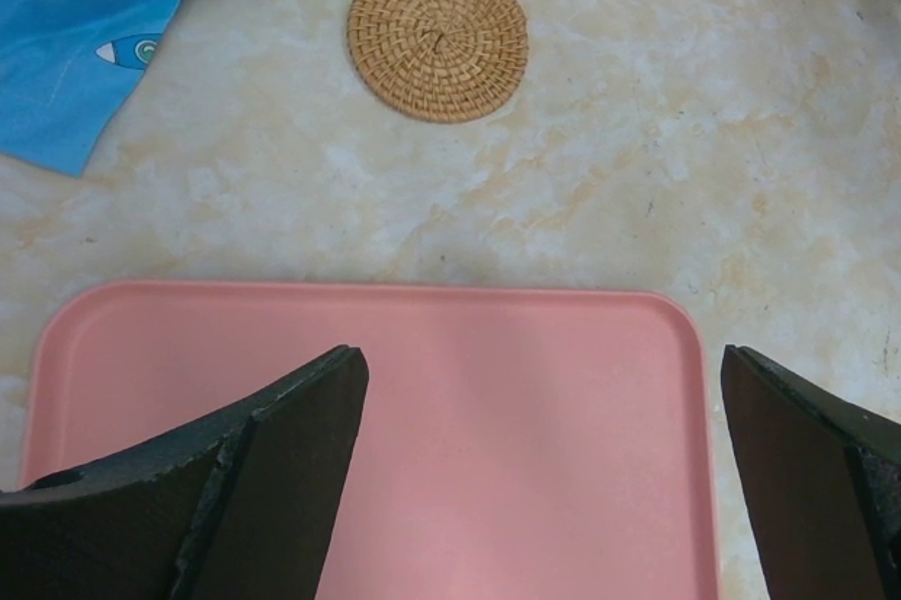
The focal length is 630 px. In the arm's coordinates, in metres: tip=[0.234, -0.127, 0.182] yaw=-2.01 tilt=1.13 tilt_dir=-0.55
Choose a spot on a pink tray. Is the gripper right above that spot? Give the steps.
Pink tray: at (528, 513)
Going straight down, the gripper lands at: (460, 403)
Offset right in the image ≈ 0.035 m
Offset up in the image ≈ -0.052 m
Image right, in the arm's axes = (cos(yaw), sin(yaw)) = (cos(-2.01), sin(-2.01)) = (-0.425, -0.905)
Image up, in the arm's axes = (-sin(yaw), cos(yaw)) = (0.905, -0.425)
Move = offset right × image right + offset up × image up = 0.035 × (-0.425, -0.905) + (-0.052) × (0.905, -0.425) = (-0.062, -0.010) m
New position = tip + move = (0.234, -0.127) + (-0.062, -0.010) = (0.172, -0.137) m
Length of the move = √((-0.062)² + (-0.010)²) = 0.063 m
Lined up (within 0.02 m)? 0.063 ≥ 0.02, so no
